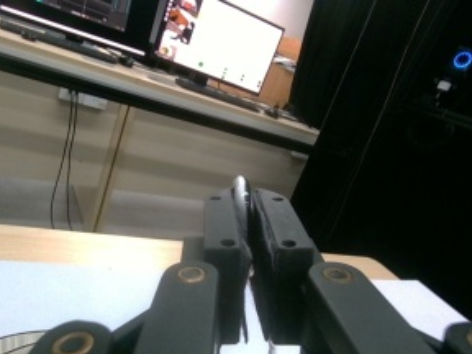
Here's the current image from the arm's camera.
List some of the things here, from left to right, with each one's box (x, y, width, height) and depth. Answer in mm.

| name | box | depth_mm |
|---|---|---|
| white power socket | [59, 87, 49, 23] | 1263 |
| computer monitor | [154, 0, 130, 95] | 1687 |
| black keyboard | [175, 77, 86, 34] | 1635 |

